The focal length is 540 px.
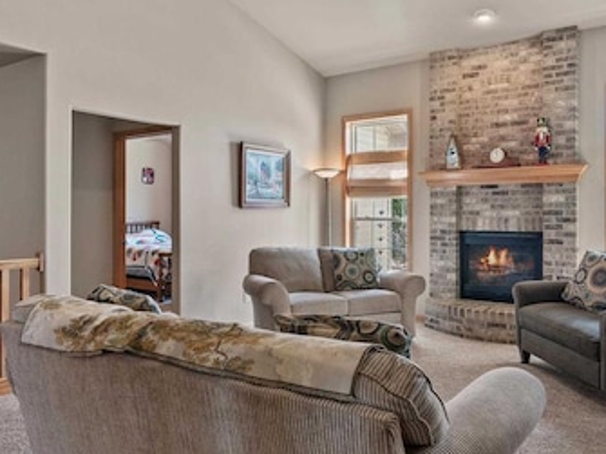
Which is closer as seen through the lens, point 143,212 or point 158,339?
point 158,339

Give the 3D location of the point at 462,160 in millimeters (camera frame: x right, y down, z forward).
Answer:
(1664, -700, 5457)

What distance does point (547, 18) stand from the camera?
4684mm

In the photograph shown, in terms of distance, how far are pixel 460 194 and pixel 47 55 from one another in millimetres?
3918

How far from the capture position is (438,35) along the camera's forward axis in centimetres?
524

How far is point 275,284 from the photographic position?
14.2 feet

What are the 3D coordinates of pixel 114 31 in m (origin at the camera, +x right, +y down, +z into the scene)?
(-1.47, -1.55, 4.29)

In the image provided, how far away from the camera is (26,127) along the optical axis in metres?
4.03

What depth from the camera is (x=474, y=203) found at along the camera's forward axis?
214 inches

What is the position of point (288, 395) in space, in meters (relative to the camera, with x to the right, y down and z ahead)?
(-0.03, 0.41, 1.34)

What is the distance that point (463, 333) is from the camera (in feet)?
16.6

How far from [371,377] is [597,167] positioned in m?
4.36

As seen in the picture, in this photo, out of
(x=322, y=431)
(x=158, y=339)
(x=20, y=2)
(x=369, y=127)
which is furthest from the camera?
(x=369, y=127)

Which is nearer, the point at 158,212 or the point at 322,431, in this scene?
the point at 322,431

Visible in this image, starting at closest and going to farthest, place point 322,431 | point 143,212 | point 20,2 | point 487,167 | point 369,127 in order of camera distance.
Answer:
point 322,431, point 20,2, point 487,167, point 369,127, point 143,212

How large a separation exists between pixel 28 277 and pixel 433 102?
413 centimetres

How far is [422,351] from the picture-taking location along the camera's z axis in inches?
179

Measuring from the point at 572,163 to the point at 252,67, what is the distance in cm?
329

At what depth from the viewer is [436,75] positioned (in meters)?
5.60

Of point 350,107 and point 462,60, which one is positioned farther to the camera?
point 350,107

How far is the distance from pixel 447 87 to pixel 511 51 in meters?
0.72

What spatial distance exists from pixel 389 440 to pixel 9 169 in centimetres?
392

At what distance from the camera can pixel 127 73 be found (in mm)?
4401
